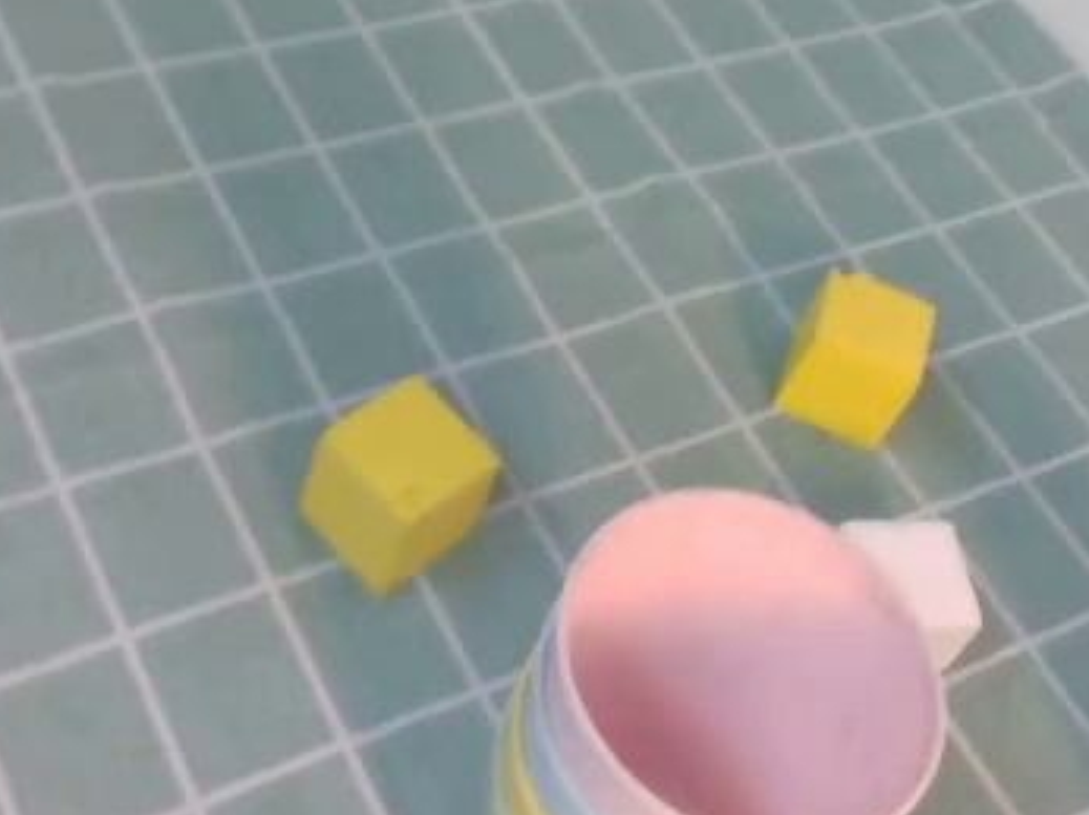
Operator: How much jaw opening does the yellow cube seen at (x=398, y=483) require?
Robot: Around 4.5 cm across.
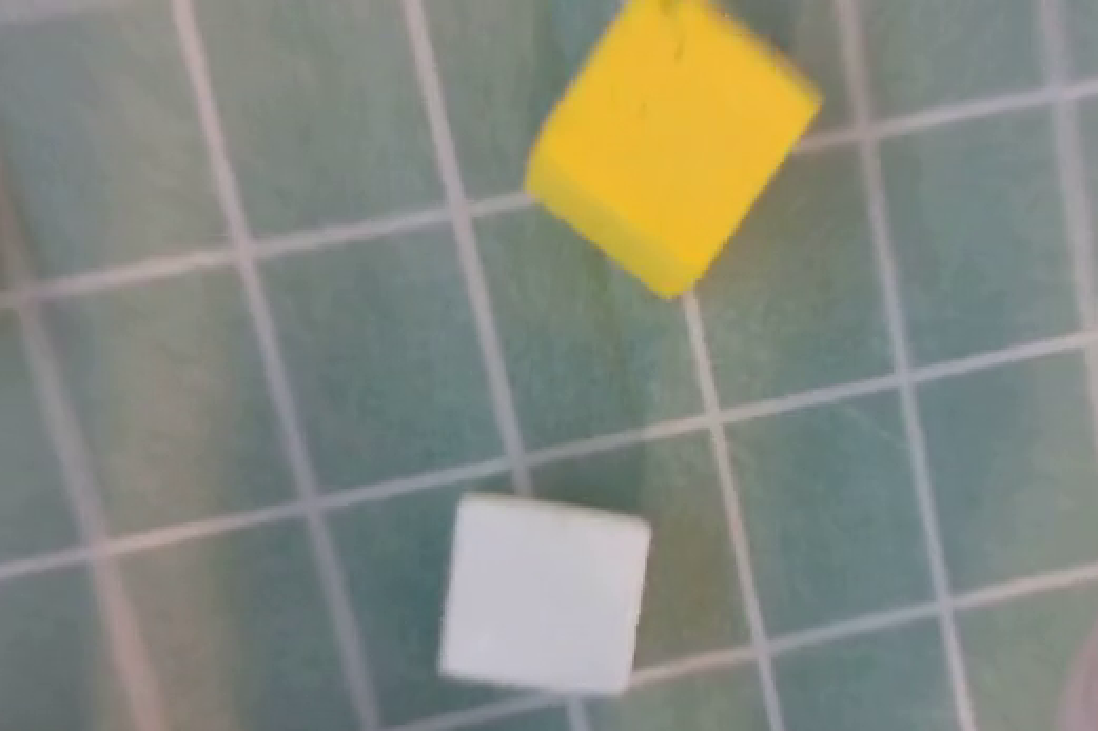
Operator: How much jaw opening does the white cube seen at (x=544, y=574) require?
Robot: Around 3.3 cm across.
